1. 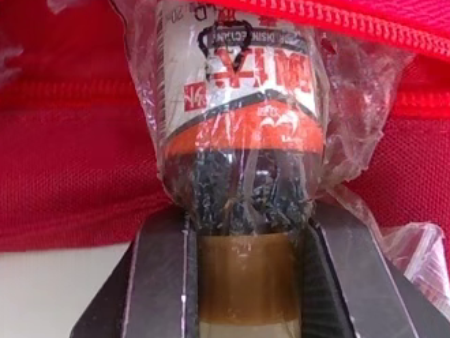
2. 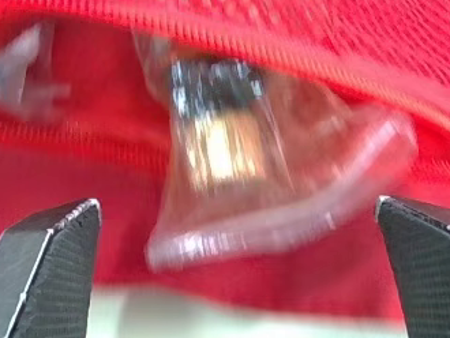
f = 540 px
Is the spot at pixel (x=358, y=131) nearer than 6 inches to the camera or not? Yes.
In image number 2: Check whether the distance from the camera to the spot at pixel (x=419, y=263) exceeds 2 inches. Yes.
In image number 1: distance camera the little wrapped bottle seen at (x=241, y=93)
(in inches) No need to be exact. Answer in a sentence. That's 3 inches.
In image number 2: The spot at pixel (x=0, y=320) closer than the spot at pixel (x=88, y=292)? Yes.
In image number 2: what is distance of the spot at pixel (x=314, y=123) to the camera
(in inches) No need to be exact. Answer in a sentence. That's 4 inches.
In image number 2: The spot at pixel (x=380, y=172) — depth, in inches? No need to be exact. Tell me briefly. 4 inches.
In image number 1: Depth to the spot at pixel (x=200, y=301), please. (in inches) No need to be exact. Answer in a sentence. That's 3 inches.
